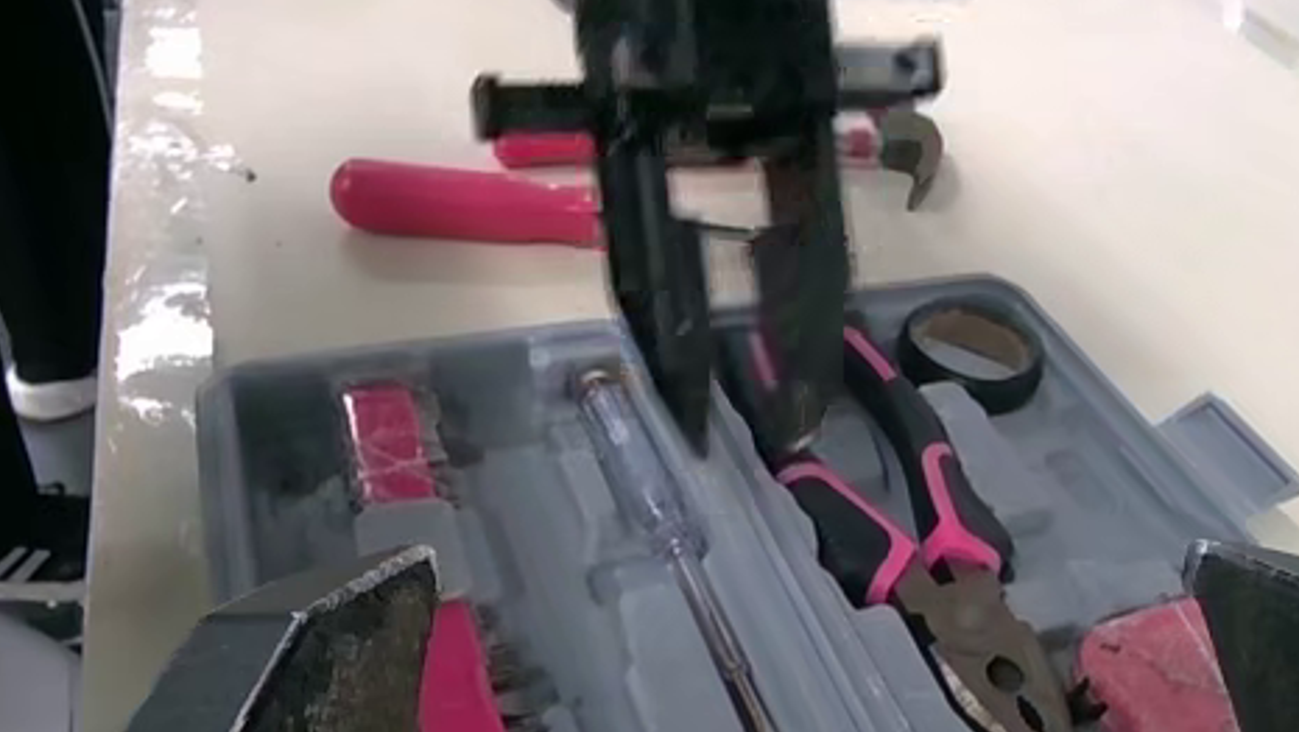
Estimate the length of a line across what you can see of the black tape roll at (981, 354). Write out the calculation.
Actual span ≈ 4.4 cm
Endpoints: (903, 322), (1040, 379)
Apparent span = √((1040 − 903)² + (379 − 322)²) = 148 px
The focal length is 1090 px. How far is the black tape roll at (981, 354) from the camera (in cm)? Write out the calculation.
Distance from the camera = focal length × actual span ÷ apparent span = 1090 × 4.4 ÷ 148 = 32.4 cm
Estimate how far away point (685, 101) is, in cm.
21.5
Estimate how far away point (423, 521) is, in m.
0.247
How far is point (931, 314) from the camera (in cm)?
34.0
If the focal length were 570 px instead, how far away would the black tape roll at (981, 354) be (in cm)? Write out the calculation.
Distance from the camera = focal length × actual span ÷ apparent span = 570 × 4.4 ÷ 148 = 16.9 cm
